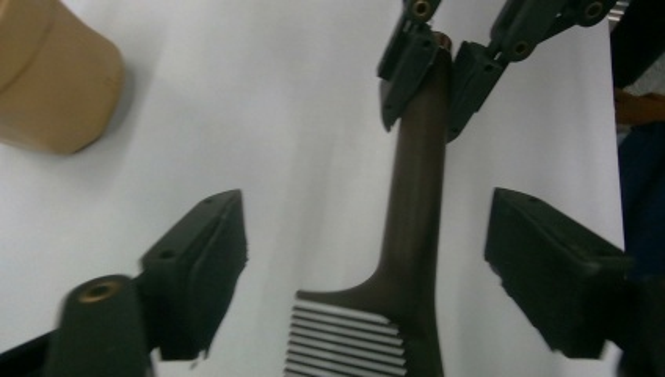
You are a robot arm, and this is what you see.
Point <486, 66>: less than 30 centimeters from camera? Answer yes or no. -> Yes
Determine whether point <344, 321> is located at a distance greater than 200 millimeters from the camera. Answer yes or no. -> No
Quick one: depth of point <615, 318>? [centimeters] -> 6.4 centimeters
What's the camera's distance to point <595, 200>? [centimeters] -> 19.8 centimeters
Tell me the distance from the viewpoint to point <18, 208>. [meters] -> 0.189 meters
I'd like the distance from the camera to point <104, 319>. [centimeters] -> 5.5 centimeters
